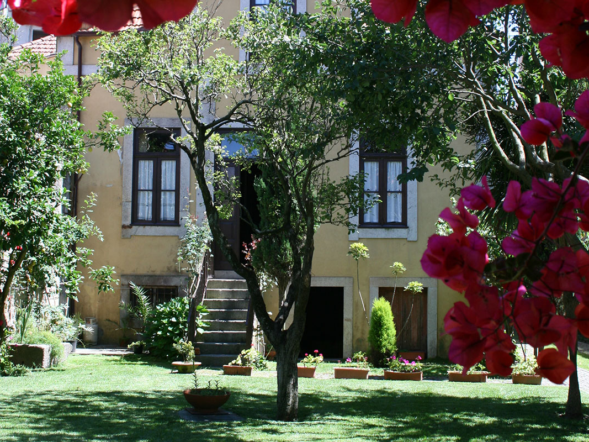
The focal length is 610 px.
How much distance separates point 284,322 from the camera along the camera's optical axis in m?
7.29

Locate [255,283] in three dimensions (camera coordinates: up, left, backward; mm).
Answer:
(-763, 475, -7453)

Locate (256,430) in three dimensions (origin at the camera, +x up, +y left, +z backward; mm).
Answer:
(-2268, 413, -6581)

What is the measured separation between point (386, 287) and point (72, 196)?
7.35 meters

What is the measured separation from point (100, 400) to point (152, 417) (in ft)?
4.20

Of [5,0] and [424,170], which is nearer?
[5,0]

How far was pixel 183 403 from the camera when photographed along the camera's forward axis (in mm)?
7936

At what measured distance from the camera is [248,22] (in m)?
8.08

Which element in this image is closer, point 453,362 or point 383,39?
point 453,362

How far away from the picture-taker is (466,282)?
106 centimetres

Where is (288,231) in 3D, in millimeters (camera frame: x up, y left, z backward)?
(-127, 69, -7555)

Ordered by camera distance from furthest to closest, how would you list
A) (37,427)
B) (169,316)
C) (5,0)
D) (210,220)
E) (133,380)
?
(169,316) → (133,380) → (210,220) → (37,427) → (5,0)

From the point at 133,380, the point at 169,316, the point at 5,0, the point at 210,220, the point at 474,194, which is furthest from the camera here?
the point at 169,316

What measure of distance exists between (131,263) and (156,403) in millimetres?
6237

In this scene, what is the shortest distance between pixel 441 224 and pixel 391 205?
62.6 inches

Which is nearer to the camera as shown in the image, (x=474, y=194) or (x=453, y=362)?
(x=453, y=362)

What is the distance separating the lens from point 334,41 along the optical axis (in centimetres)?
714

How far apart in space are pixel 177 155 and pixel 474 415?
29.1ft

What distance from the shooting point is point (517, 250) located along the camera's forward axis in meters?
1.21

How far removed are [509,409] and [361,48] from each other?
5090 mm

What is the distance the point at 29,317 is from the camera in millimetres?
10688

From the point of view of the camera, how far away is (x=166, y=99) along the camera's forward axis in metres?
8.03

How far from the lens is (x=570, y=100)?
7.39 meters
